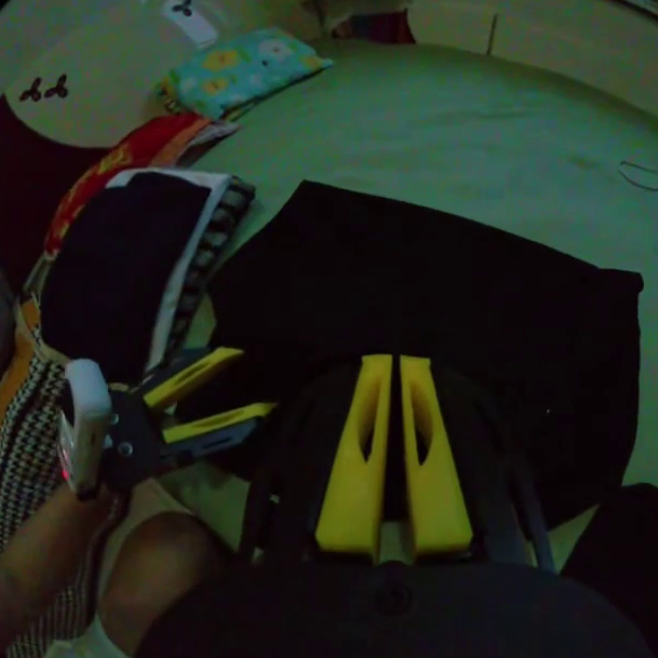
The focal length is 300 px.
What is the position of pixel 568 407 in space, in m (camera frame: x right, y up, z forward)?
(0.306, -0.097, 0.297)

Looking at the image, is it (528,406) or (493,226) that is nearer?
(528,406)

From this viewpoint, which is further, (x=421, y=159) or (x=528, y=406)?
(x=421, y=159)

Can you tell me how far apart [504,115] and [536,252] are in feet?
2.119

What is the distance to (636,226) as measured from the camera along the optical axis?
419 millimetres

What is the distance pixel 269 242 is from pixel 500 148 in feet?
1.984

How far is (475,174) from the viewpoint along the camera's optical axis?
0.577 metres

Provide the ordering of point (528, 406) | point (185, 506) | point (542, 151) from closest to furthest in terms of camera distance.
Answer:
point (528, 406), point (185, 506), point (542, 151)

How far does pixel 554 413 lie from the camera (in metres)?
0.303

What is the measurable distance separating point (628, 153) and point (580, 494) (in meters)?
1.021

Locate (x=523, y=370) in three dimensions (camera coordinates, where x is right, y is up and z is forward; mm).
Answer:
(257, -50, 343)

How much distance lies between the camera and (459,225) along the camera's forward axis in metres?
0.479

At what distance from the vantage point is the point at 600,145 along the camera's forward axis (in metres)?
0.579

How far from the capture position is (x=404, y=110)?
2.587 feet

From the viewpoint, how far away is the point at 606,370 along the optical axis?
0.955 feet

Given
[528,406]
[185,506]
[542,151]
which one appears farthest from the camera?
[542,151]

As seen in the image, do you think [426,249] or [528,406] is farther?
[426,249]

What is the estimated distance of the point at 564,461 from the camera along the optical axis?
0.899 feet

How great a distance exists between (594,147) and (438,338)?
84.0 cm

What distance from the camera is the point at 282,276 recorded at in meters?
0.532

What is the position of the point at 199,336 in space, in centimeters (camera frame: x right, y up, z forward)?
(-24.6, -0.9, 56.1)

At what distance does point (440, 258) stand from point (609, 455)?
0.392m

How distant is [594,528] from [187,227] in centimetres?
78.8
